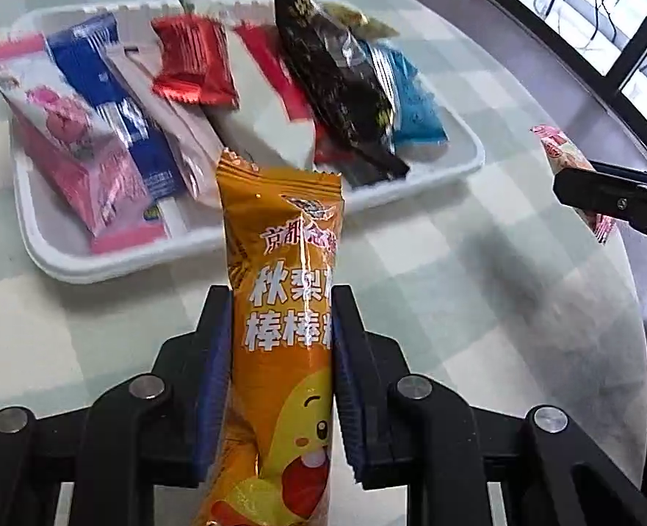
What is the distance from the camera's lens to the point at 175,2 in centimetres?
26.9

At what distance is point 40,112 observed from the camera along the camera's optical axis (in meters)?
0.153

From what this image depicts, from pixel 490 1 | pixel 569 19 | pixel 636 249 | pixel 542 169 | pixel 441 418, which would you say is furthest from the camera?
pixel 569 19

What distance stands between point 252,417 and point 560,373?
0.227 meters

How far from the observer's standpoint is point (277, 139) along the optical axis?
0.701 ft

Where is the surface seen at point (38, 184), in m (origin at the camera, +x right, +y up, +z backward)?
(-0.124, 0.030, -0.168)

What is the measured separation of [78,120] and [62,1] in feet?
0.697

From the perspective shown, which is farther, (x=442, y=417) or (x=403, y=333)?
(x=403, y=333)

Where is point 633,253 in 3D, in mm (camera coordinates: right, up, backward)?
(1081, -16, -1317)

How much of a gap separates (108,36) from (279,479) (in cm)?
24.3

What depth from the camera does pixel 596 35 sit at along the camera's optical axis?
259.0 centimetres

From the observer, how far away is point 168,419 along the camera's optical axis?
76mm

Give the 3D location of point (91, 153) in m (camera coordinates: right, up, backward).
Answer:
(-0.099, 0.044, -0.172)

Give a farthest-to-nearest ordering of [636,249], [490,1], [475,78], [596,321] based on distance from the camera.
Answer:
1. [490,1]
2. [636,249]
3. [475,78]
4. [596,321]

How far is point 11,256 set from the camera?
17.5cm

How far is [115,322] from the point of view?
7.20 inches

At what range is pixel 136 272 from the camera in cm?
19.7

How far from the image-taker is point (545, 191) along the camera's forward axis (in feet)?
1.143

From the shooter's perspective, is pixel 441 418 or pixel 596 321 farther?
pixel 596 321

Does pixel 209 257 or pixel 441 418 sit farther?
pixel 209 257

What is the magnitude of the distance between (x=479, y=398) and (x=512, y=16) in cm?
252.7

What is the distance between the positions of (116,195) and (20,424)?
5.05 inches

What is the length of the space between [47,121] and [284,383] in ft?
0.480
